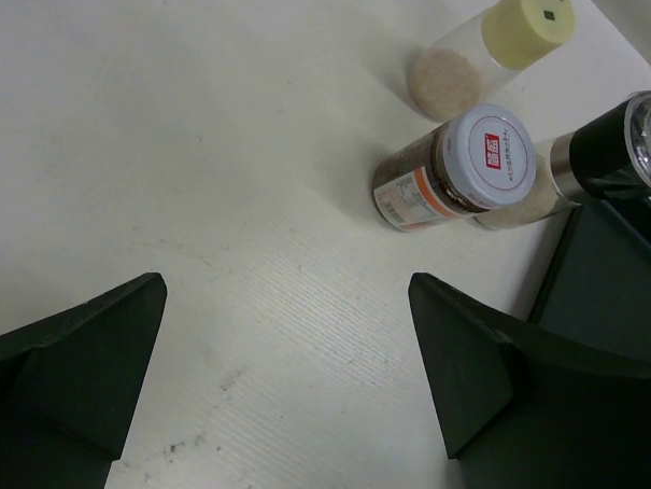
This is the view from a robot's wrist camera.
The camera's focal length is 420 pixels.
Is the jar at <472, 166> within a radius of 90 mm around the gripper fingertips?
No
